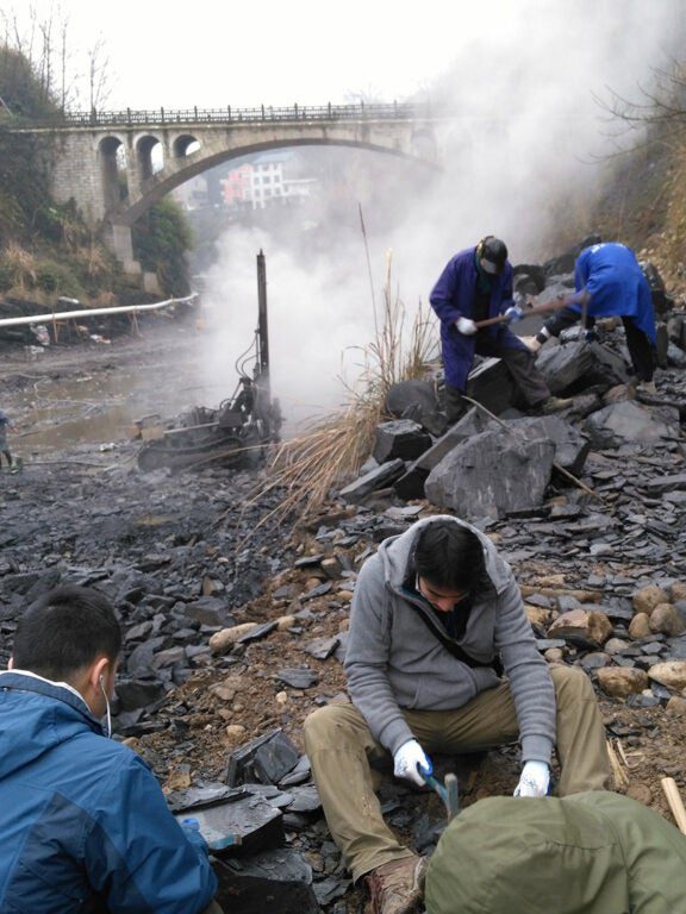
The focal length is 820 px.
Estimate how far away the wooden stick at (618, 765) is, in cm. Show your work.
Endpoints: (611, 739), (623, 791)
Real span: about 17.3 cm
Apparent span = sqrt((623 - 611)^2 + (791 - 739)^2) = 53 px
Depth = focal length * real span / apparent span = 820 * 17.3 / 53 = 267.7 cm
